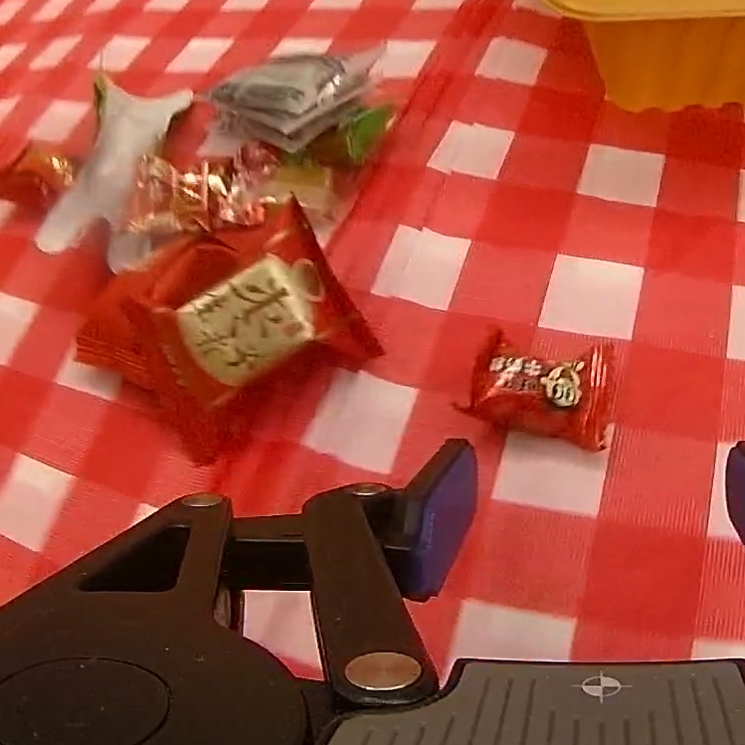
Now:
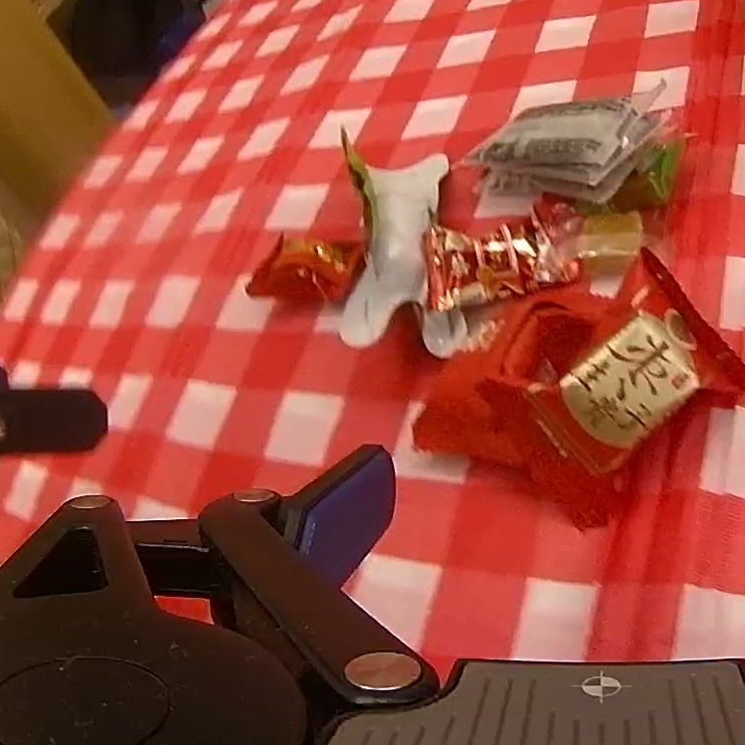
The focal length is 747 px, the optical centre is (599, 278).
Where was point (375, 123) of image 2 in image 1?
[149, 53]
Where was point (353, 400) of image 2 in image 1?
[47, 308]
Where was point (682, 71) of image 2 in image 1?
[430, 44]
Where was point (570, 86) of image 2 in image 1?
[325, 44]
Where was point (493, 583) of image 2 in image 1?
[112, 501]
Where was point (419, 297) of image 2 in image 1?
[114, 217]
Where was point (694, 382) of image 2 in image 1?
[308, 334]
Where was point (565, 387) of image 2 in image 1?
[182, 314]
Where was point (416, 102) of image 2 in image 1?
[190, 39]
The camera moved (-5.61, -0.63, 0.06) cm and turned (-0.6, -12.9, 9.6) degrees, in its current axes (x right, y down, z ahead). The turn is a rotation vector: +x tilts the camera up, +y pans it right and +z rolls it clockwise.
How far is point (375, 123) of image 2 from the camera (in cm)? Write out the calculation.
Match in image 1: (149, 53)
Lens distortion: too large to triangulate
Estimated depth ≈ 36.3 cm
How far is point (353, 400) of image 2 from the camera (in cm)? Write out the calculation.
Match in image 1: (47, 308)
Lens distortion: too large to triangulate
Estimated depth ≈ 25.6 cm
